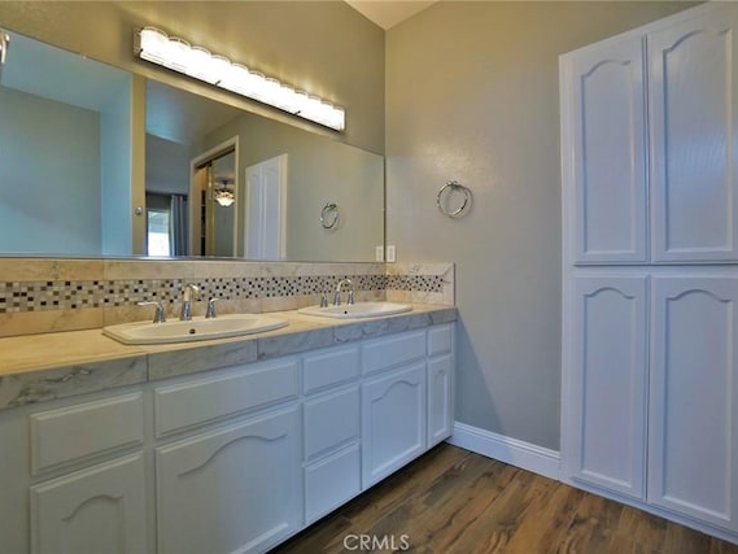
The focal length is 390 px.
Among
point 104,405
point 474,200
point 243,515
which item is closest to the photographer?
point 104,405

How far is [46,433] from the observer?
34.7 inches

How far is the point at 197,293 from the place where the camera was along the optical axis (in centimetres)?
164

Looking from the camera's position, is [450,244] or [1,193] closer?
[1,193]

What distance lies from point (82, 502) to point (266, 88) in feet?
5.73

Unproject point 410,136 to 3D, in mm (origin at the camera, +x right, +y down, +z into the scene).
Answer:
(260, -865, 2393)

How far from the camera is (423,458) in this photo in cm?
205

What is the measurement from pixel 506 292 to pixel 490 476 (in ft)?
2.98

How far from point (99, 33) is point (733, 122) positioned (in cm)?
231

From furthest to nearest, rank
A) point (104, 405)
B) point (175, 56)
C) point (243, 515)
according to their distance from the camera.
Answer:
point (175, 56) > point (243, 515) > point (104, 405)

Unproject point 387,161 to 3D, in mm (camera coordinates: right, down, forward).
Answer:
(121, -746, 2511)

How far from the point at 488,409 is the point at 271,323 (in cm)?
131

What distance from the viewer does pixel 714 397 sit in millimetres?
1427

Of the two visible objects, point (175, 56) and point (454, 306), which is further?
point (454, 306)

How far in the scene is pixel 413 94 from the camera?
94.0 inches

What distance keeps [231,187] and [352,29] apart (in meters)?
1.29

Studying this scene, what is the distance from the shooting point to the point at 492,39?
2036 mm

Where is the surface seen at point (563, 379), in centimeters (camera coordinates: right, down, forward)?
(91, 48, 179)

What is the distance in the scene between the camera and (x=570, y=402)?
1771mm

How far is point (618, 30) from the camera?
1643mm

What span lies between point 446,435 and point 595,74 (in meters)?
1.90

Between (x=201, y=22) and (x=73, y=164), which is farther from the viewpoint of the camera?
(x=201, y=22)

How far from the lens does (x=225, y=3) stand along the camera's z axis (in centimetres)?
174
